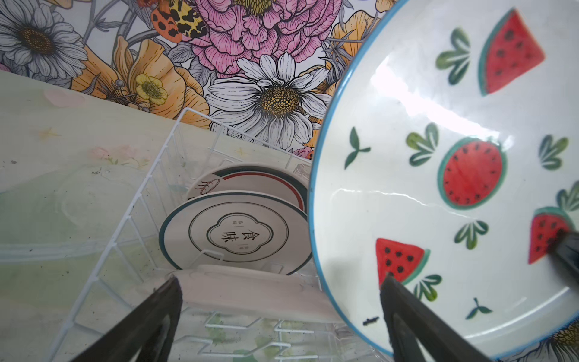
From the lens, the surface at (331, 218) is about 4 inches away.
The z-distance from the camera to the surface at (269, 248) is 10 inches.
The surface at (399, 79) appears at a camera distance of 4 inches.
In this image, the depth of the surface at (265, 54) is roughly 17 inches.
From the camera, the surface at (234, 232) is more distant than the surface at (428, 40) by 6 inches.
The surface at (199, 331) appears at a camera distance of 10 inches.
